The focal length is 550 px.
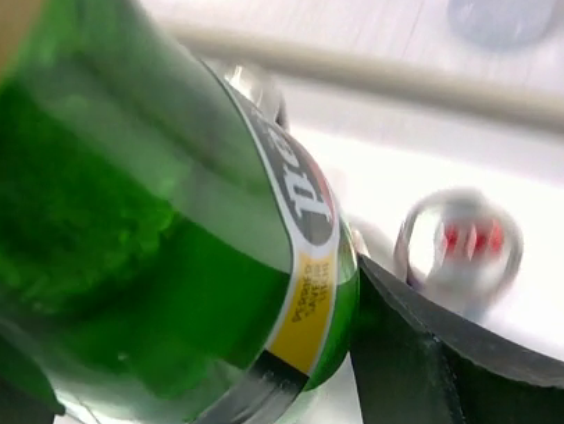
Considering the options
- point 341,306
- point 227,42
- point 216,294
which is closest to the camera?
point 216,294

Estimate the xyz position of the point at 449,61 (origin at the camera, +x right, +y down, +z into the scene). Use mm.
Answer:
(113, -102, 381)

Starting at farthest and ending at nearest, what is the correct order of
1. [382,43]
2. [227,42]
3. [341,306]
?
1. [227,42]
2. [382,43]
3. [341,306]

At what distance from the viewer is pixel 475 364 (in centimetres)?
7.7

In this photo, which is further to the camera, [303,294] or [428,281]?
[428,281]

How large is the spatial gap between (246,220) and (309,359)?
3.2 cm

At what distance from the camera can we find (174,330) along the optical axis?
76mm

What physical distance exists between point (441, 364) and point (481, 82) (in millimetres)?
334

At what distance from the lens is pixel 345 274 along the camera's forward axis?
113 mm

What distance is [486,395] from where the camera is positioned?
0.07 metres

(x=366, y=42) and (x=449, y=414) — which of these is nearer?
(x=449, y=414)

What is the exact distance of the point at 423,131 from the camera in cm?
43.2

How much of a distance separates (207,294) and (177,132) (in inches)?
0.91

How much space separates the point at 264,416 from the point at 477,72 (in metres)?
0.33

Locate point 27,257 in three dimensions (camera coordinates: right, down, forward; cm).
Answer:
(-2.9, 0.5, 5.9)

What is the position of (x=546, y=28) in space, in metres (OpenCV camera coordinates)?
(0.179, -0.125, 0.383)

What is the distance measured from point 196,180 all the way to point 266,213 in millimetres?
16

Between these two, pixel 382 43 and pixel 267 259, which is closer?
pixel 267 259

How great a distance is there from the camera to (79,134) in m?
0.06

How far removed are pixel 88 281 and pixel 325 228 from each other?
0.160ft

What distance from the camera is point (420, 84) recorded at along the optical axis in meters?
0.39

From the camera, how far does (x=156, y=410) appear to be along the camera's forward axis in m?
0.08

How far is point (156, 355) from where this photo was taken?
7.6cm
